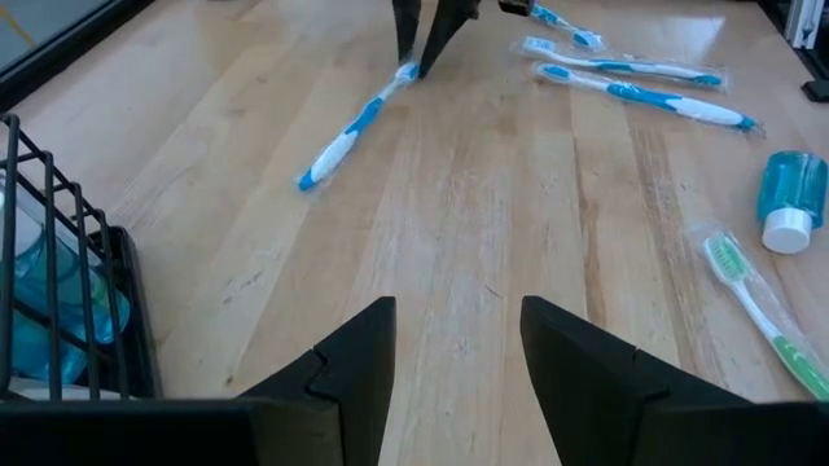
gripper advance to level with the white cap seen at (786, 227): 14.8cm.
gripper advance to level with the green toothbrush seen at (727, 259): 12.9cm.
gripper advance to level with the blue mouthwash bottle seen at (793, 189): 17.4cm.
